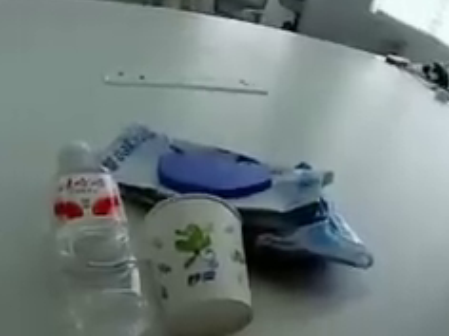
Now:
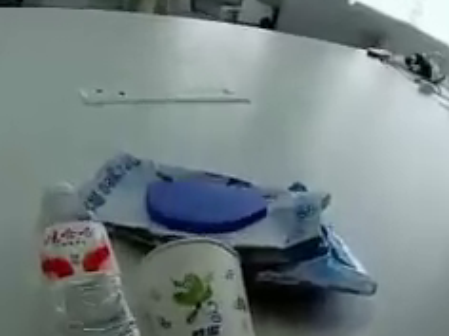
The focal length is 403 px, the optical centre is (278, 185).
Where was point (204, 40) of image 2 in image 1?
[226, 37]
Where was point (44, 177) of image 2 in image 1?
[62, 140]
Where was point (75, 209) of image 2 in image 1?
[90, 166]
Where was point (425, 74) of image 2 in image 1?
[442, 83]
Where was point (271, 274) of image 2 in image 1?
[270, 237]
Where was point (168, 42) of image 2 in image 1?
[190, 36]
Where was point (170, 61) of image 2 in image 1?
[191, 53]
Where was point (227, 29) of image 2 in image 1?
[249, 28]
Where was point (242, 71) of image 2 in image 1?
[262, 66]
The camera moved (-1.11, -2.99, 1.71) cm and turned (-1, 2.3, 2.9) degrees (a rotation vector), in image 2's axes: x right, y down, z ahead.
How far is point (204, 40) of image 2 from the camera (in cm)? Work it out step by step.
In image 1: (226, 37)
Lens distortion: too large to triangulate
Depth by eye ≈ 95.3 cm
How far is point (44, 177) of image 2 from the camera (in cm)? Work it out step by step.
In image 1: (62, 140)
Lens distortion: too large to triangulate
Depth by eye ≈ 34.5 cm
